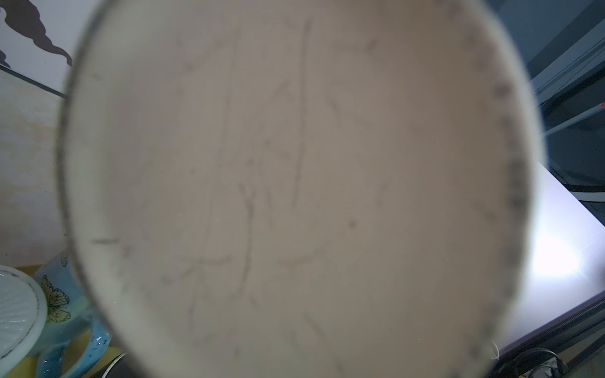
front-most of the point at [62, 13], the point at [80, 294] ... The point at [80, 294].
front-most of the point at [553, 355], the point at [58, 272] ... The point at [58, 272].
front-most of the point at [533, 329], the point at [108, 341] ... The point at [108, 341].
